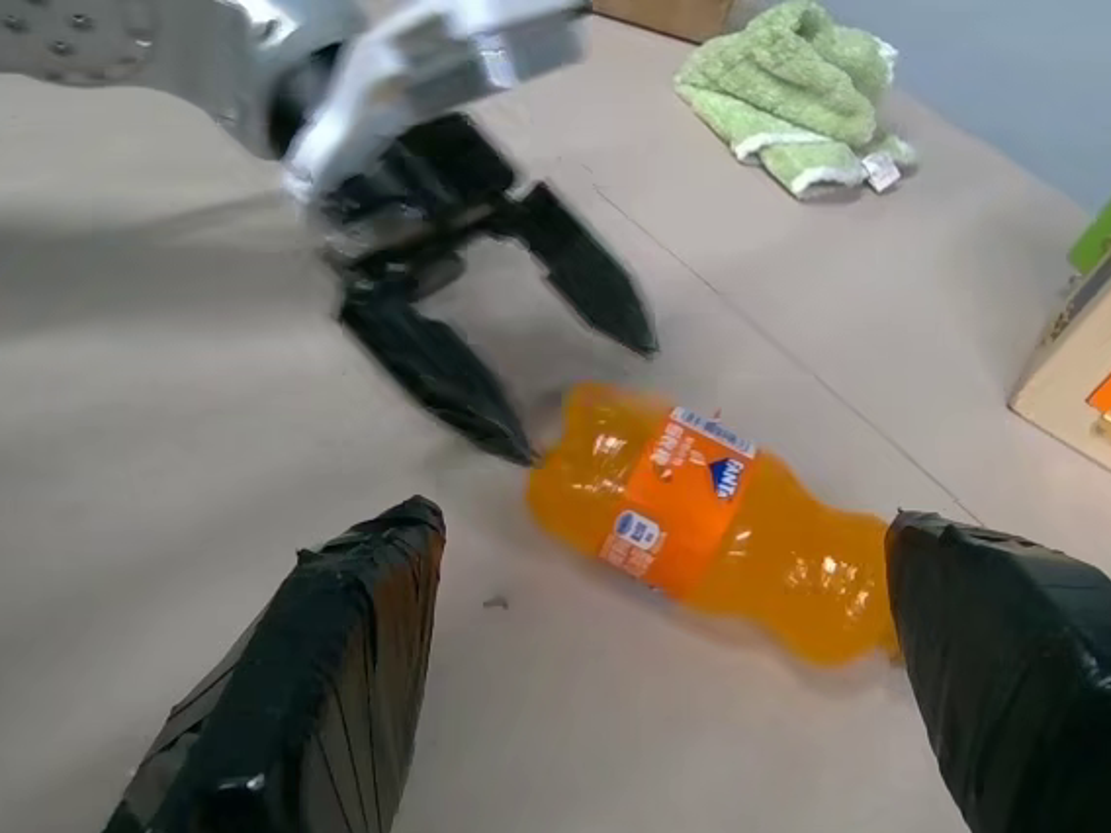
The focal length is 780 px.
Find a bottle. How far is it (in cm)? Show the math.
Position in the image: (646, 483)
Edge pixels: (691, 606), (768, 455)
Span in the image = √((768 − 691)² + (606 − 455)²) = 169 px
Physical span ≈ 5.5 cm
Distance = focal length × physical span ÷ span in the image = 780 × 5.5 ÷ 169 = 25.4 cm
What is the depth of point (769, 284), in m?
0.407
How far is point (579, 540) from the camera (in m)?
0.248
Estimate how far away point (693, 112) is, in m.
0.526
